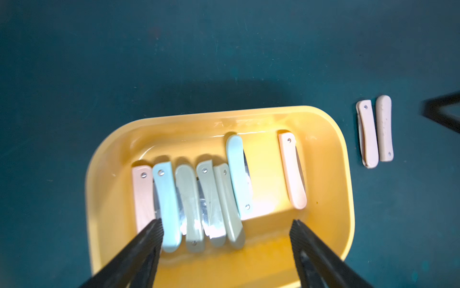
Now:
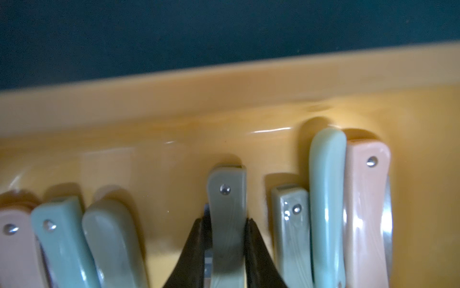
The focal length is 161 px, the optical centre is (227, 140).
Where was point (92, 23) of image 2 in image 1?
[192, 93]
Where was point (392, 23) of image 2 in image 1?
[297, 97]
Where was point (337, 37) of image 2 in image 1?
[279, 101]
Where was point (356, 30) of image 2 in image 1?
[286, 99]
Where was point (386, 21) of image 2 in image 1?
[295, 97]
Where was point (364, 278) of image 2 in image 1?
[299, 196]
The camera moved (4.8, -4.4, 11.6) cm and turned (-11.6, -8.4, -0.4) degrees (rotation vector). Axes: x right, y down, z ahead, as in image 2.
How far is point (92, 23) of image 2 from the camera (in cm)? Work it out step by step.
In image 1: (192, 93)
Lens distortion: small, but non-square pixels can throw off triangulation
Depth ≈ 7.5 cm
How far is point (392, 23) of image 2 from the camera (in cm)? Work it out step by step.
In image 1: (297, 97)
Lens distortion: small, but non-square pixels can throw off triangulation
Depth ≈ 8.1 cm
